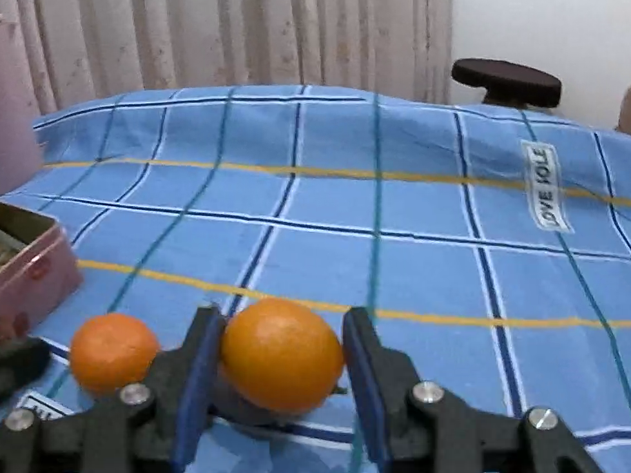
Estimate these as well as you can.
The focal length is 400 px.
(1) Between the orange at pixel (281, 353) and the stool, what's closest to the camera?
Solution: The orange.
(2) Would you mind estimating how wide the orange at pixel (281, 353) is? In inches, please.
Solution: 1.5 inches.
